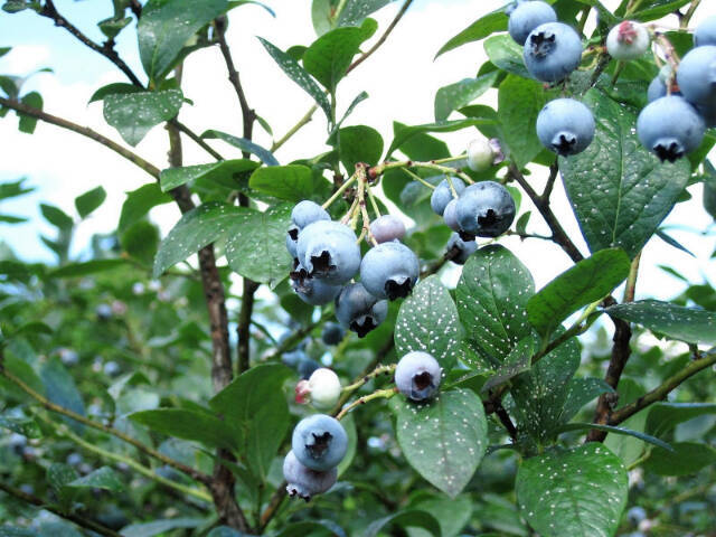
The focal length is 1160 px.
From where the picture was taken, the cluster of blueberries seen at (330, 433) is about 11.2 inches away.
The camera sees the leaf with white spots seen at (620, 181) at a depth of 11.9 inches.
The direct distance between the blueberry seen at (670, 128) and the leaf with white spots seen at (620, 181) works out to 1.8 inches.
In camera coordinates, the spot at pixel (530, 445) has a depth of 12.0 inches.
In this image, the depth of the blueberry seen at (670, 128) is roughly 10.1 inches.
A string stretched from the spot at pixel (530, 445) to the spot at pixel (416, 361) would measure 2.1 inches.
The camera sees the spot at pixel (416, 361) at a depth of 10.7 inches.
